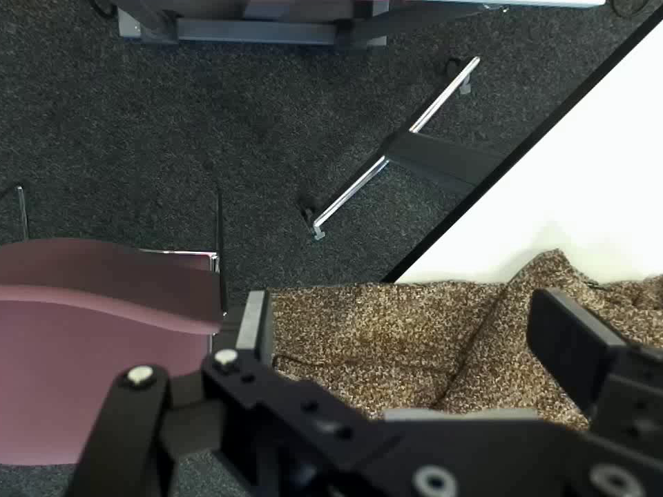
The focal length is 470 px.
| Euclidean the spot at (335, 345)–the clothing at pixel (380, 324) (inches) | 2.4 |
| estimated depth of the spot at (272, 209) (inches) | 51.2 |
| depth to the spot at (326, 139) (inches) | 50.0 |
